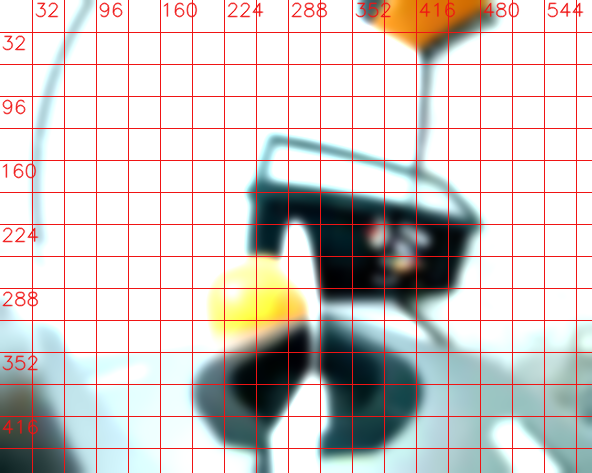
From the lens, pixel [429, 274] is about 79.9 cm away.
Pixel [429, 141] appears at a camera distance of 95.5 cm.
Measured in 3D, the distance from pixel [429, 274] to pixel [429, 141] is 86.6 cm.
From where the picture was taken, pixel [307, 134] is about 90.2 cm away.
